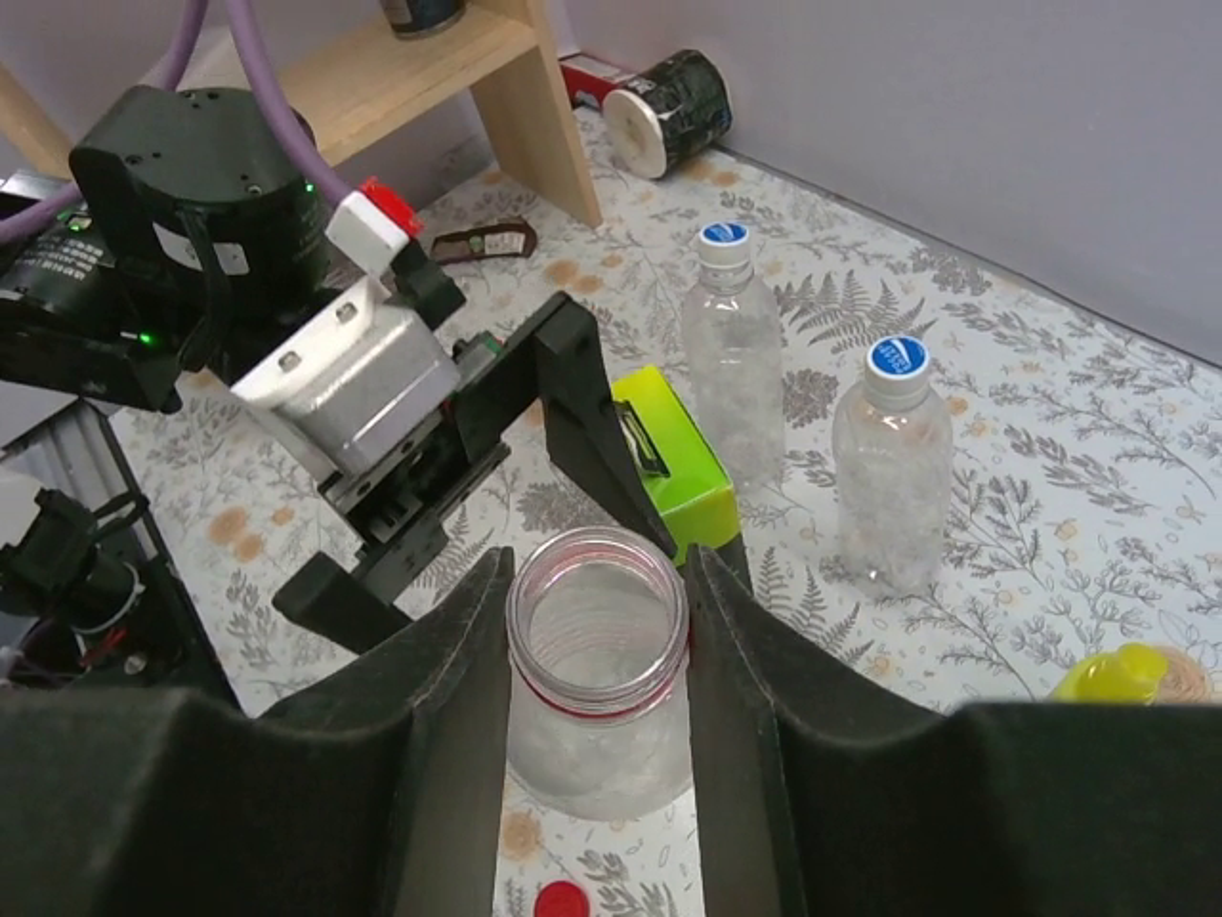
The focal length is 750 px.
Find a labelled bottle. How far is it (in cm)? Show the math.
Position in the image: (892, 440)
Edges: (837, 466), (949, 466)
Span in pixels = 949 - 837 = 112 px
True span ≈ 5.8 cm
Depth = focal length · true span / span in pixels = 750 · 5.8 / 112 = 38.8 cm
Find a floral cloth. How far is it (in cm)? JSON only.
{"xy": [1083, 549], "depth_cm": 49.8}
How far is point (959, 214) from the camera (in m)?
0.677
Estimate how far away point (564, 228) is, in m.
0.828
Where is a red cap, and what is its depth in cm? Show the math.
Position in the image: (388, 201)
Edges: (367, 181), (419, 233)
Span in pixels = √((419 - 367)² + (233 - 181)²) = 74 px
True span ≈ 1.8 cm
Depth = focal length · true span / span in pixels = 750 · 1.8 / 74 = 18.2 cm
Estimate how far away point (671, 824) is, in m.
0.456
